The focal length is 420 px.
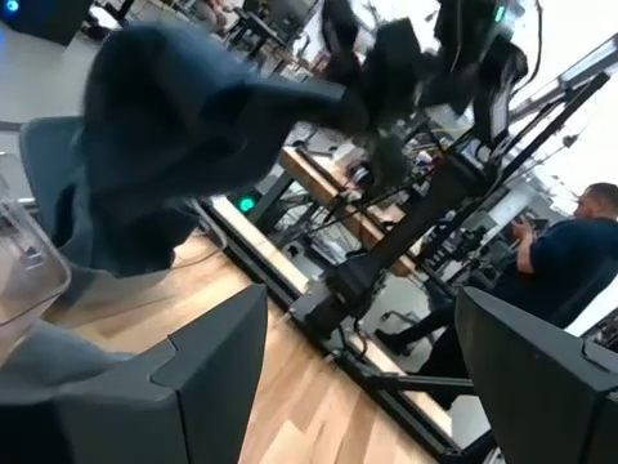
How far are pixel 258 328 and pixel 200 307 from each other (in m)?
0.60

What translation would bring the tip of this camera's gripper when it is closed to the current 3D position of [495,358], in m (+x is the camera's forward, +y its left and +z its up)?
(-0.024, -0.022, -0.006)

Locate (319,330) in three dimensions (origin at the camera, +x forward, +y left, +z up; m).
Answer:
(0.799, -0.022, -0.189)

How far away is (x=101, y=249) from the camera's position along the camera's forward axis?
46.2 centimetres

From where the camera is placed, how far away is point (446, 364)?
245.4cm

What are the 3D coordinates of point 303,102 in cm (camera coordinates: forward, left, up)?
(39.0, 0.5, 12.0)

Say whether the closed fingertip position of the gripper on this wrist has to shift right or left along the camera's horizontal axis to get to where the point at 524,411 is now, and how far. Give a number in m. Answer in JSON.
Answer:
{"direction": "right", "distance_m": 0.023}

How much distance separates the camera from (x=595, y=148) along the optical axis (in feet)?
12.70

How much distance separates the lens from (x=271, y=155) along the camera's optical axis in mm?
413

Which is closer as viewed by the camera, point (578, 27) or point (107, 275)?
point (107, 275)

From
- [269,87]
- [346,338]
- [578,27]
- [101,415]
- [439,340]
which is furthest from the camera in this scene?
[578,27]

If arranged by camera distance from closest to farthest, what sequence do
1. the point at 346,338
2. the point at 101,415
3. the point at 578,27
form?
the point at 101,415 → the point at 346,338 → the point at 578,27

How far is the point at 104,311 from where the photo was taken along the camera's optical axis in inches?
20.93

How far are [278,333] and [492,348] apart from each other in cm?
69.8

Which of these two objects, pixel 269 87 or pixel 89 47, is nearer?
pixel 269 87

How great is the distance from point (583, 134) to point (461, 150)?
13.488 ft

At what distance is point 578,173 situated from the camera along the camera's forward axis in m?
3.97

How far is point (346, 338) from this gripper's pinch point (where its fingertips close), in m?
0.74

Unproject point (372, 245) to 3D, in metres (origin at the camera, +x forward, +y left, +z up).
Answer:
(0.754, -0.117, -0.025)

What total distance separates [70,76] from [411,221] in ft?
10.81

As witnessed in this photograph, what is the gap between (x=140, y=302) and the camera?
58.9cm

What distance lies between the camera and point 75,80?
3.15 meters

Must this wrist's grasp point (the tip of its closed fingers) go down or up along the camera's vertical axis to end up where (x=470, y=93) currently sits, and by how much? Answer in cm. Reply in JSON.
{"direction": "up", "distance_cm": 17.0}

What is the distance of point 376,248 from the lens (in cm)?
74.7

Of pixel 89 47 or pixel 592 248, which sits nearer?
pixel 592 248

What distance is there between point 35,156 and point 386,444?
0.67 m

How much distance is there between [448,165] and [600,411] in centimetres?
65.9
